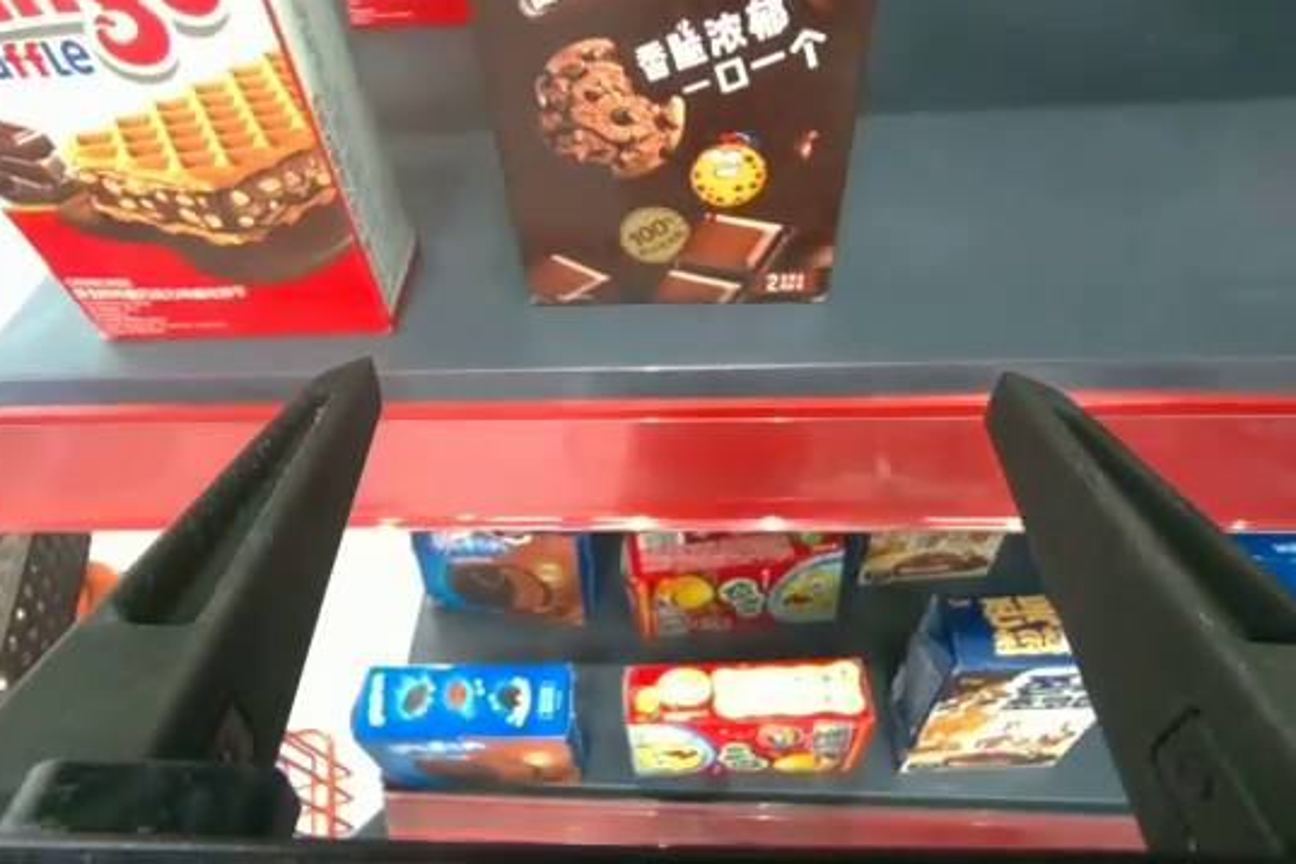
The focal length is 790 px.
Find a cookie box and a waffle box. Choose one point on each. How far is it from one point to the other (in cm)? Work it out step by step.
Cookie box: pixel (746, 717), depth: about 47.6 cm
Waffle box: pixel (172, 148), depth: about 19.3 cm
Offset across the image: about 30.4 cm
Depth offset = 47.6 - 19.3 = 28.3 cm
Distance = sqrt(offset across the image^2 + depth offset^2) = sqrt(30.4^2 + 28.3^2) = 41.5 cm
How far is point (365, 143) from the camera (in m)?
0.221
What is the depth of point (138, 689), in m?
0.071
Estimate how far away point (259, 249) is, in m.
0.216
